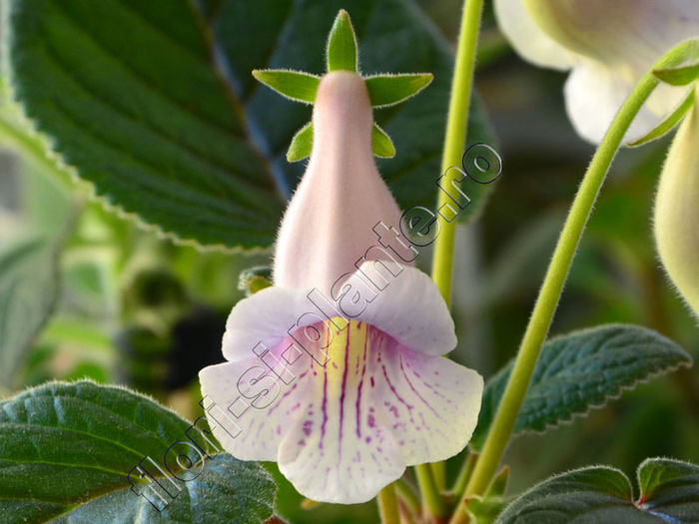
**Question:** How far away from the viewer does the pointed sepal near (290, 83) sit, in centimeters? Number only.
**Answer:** 14.3

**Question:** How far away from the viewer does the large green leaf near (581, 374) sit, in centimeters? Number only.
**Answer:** 16.3

